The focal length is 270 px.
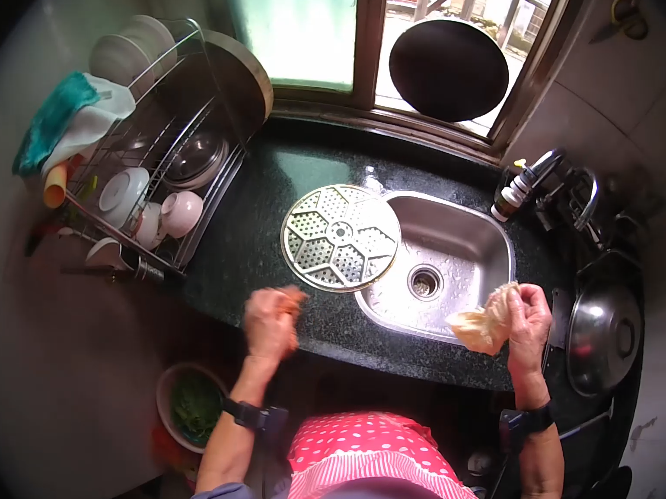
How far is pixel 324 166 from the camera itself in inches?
27.25

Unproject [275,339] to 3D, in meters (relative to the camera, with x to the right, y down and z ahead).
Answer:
(-0.090, 0.139, 0.390)

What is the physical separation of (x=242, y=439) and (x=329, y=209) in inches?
20.29

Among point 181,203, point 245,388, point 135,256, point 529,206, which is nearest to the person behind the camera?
point 245,388

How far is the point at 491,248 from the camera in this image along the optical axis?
65.1cm

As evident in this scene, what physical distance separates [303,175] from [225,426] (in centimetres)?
59.1

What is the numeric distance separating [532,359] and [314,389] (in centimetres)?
101.0

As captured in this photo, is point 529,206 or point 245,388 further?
point 529,206

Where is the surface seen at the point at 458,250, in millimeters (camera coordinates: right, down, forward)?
(382, 1, 749)

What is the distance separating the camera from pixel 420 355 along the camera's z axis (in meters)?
0.499

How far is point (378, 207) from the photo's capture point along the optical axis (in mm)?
633

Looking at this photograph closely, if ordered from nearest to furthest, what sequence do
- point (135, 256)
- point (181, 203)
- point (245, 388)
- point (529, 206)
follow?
1. point (245, 388)
2. point (135, 256)
3. point (181, 203)
4. point (529, 206)

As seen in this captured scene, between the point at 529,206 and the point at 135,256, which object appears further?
the point at 529,206

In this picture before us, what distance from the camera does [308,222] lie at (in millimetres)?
622

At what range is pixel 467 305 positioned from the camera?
0.690 m

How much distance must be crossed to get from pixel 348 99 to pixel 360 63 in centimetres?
13.0

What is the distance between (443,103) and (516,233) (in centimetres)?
40.8

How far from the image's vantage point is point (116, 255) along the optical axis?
33.8 centimetres

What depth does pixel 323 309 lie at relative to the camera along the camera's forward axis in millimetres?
542

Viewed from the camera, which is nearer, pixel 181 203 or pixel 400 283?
pixel 181 203

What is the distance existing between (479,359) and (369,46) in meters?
0.733

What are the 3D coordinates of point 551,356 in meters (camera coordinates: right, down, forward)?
(0.546, 0.261, 0.456)

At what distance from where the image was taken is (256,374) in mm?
353
